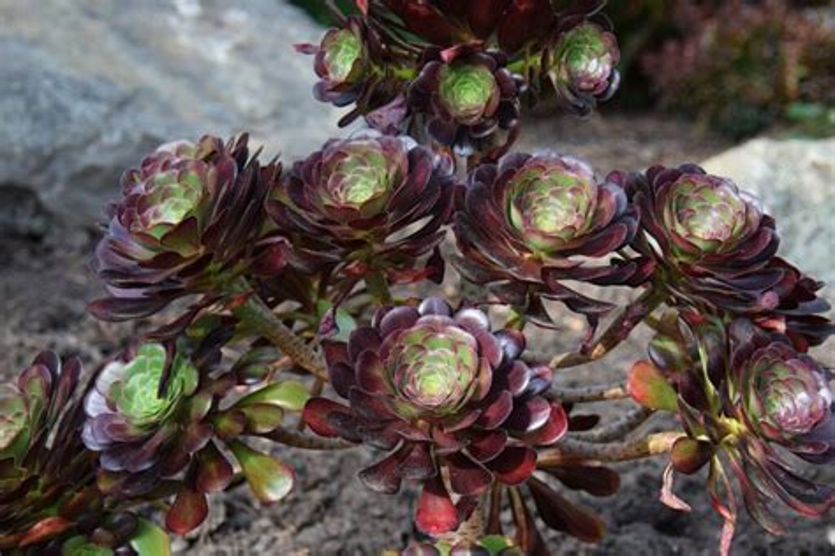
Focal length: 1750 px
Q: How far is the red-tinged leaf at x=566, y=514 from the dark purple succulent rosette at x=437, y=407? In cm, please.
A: 25cm
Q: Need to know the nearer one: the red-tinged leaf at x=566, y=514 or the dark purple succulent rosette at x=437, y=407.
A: The dark purple succulent rosette
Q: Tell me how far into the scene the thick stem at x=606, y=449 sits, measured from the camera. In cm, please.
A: 100cm
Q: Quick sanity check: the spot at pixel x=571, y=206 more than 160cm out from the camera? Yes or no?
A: No
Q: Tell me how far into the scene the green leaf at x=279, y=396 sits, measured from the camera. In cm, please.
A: 95cm
